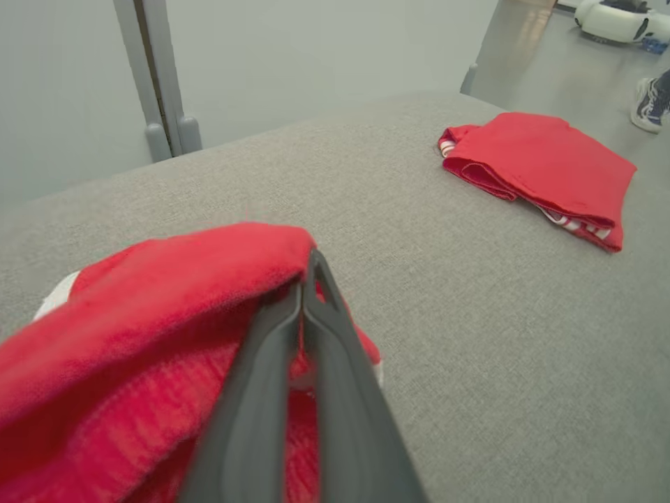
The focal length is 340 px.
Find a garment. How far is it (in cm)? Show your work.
Position in the image: (527, 158)
Opposite edges: (463, 126), (622, 203)
Span in pixels = sqrt((622 - 463)^2 + (203 - 126)^2) = 177 px
Real span: about 18.1 cm
Depth = focal length * real span / span in pixels = 340 * 18.1 / 177 = 34.8 cm
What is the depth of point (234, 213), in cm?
30.7
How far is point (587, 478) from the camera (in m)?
0.191
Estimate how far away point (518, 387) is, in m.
0.217
